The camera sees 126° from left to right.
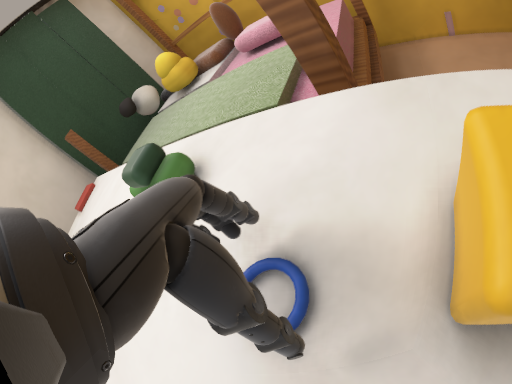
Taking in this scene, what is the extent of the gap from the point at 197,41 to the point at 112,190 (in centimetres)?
209.4

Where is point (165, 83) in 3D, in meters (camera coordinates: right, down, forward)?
(-0.671, -0.804, 1.504)

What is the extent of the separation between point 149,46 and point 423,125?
9.622 ft

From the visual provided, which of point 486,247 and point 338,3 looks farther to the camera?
point 338,3

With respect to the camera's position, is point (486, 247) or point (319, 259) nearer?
point (486, 247)

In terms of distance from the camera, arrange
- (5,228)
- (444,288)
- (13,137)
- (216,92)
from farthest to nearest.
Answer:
(13,137) > (216,92) > (444,288) > (5,228)

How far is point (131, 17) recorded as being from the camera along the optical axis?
189.0 centimetres

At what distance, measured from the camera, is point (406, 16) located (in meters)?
1.189

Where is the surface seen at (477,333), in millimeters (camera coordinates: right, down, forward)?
(147, 94, 82)

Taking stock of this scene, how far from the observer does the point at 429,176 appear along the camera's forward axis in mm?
164

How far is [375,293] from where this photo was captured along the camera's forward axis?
14.7 centimetres

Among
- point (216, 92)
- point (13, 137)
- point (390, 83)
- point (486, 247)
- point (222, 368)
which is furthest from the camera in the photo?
point (13, 137)

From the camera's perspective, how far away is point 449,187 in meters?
0.147

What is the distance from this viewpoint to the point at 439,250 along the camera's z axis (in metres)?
0.131

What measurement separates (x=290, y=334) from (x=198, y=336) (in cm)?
15.2

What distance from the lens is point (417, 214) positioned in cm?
15.6

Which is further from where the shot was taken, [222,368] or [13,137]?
[13,137]

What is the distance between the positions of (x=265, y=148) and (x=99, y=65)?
7.597 feet

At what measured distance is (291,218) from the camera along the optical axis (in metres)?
0.233

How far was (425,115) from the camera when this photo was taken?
0.192 m

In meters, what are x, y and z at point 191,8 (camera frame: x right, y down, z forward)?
(-0.636, -1.810, 1.728)

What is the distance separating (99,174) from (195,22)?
65.23 inches

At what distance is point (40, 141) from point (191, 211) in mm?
2280
